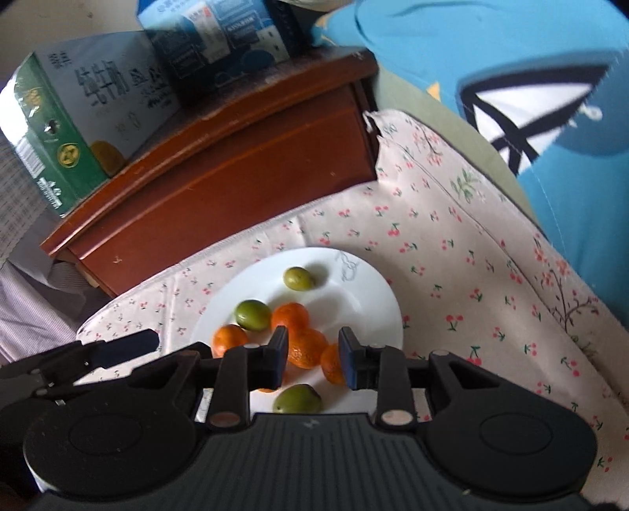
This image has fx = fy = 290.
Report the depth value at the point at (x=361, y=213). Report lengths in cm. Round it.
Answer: About 33 centimetres
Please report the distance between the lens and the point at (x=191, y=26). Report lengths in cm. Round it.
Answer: About 34 centimetres
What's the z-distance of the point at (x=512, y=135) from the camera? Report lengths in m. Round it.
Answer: About 0.12 metres
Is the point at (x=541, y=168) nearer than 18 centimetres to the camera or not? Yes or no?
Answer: Yes
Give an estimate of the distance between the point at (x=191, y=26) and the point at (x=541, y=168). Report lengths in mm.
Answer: About 535 millimetres
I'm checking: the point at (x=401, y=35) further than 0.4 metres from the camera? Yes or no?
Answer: No
